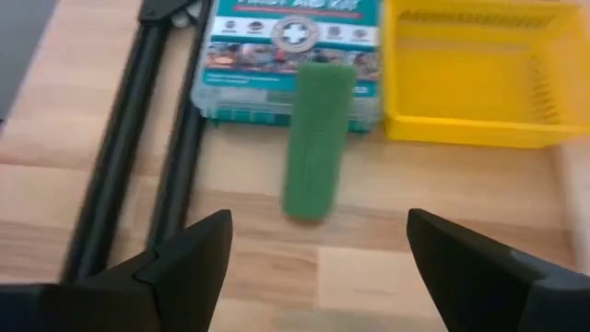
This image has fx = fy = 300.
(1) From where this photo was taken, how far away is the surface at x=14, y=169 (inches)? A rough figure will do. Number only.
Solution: 10
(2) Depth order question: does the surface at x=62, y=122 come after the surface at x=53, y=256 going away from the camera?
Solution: Yes
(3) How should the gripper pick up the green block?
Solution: Close the fingers on its two long sides, keeping clear of the first aid kit it's next to.
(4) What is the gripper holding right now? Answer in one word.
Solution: Nothing
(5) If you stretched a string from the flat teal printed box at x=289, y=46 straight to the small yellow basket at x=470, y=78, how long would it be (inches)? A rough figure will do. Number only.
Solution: 7
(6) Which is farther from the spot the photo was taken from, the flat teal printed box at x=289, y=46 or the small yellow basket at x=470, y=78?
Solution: small yellow basket
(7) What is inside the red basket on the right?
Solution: The basket is yellow and looks empty.
